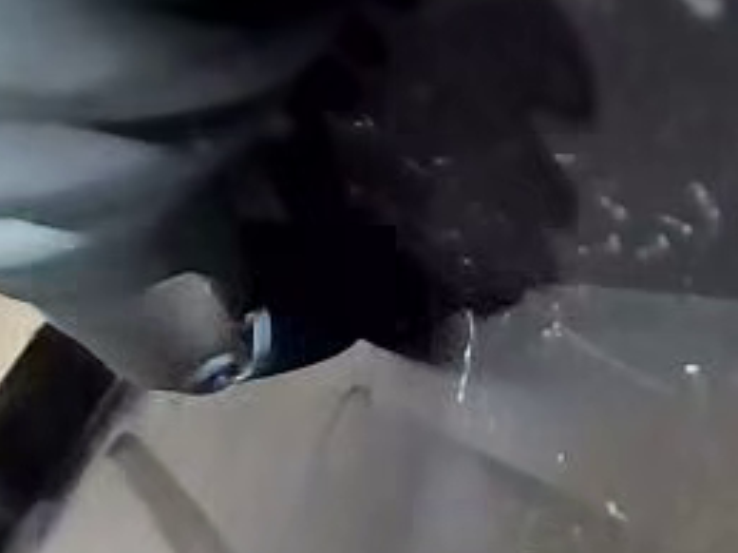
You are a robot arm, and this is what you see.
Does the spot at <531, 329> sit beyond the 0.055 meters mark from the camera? Yep
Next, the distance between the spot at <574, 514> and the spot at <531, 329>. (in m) 0.024 meters
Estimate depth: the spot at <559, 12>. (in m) Its depth is about 0.073 meters.
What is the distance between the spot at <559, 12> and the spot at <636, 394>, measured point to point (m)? Around 0.041 meters, point to point.
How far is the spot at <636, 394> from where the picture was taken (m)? It's 0.092 meters away.
